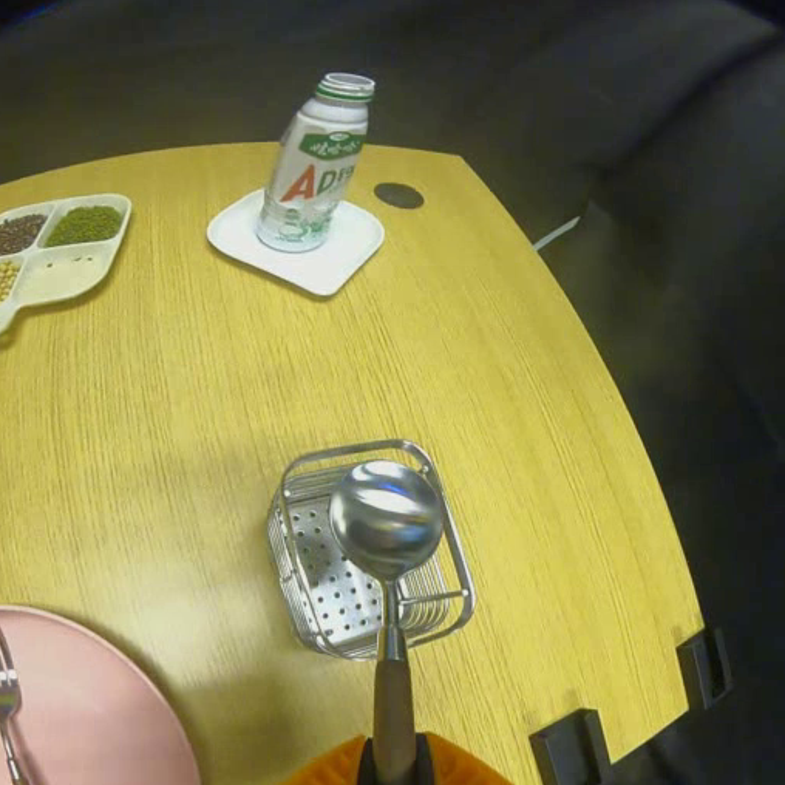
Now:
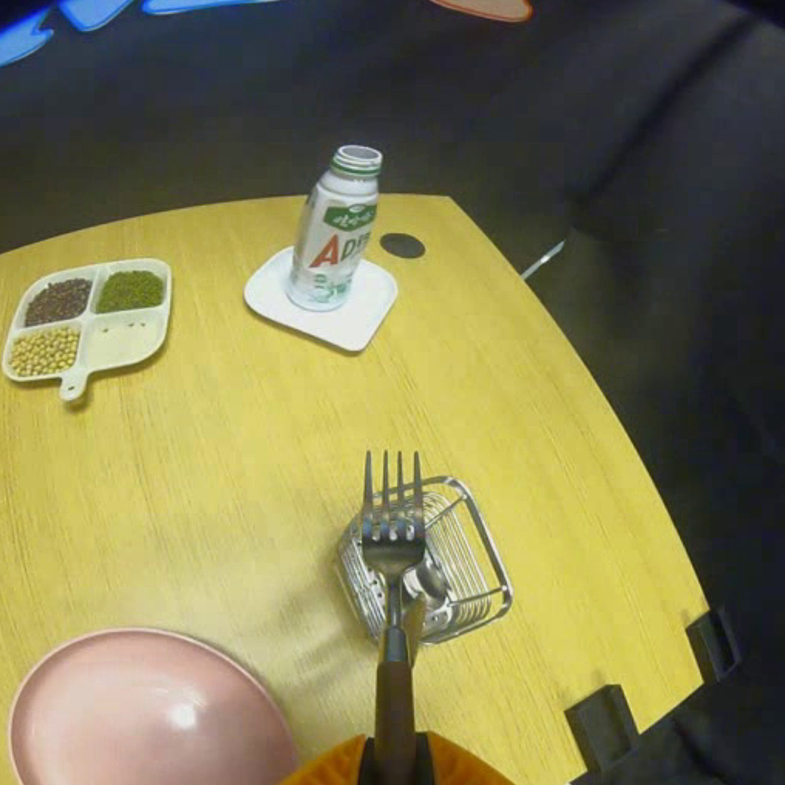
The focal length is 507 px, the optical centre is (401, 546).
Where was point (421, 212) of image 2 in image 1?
[424, 166]
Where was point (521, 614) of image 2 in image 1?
[488, 620]
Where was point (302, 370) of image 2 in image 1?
[259, 313]
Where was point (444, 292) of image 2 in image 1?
[439, 247]
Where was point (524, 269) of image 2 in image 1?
[536, 239]
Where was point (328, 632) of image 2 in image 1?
[248, 621]
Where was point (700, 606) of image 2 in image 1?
[695, 623]
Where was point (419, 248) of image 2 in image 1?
[417, 199]
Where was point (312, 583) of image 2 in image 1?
[236, 561]
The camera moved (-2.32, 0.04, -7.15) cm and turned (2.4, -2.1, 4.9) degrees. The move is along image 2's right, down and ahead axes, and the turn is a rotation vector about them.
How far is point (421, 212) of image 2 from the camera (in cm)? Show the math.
Same point in image 1: (424, 166)
Lens distortion: too large to triangulate
Depth by eye ≈ 59.2 cm
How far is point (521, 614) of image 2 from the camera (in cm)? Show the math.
Same point in image 1: (488, 620)
Lens distortion: too large to triangulate
Depth by eye ≈ 40.0 cm
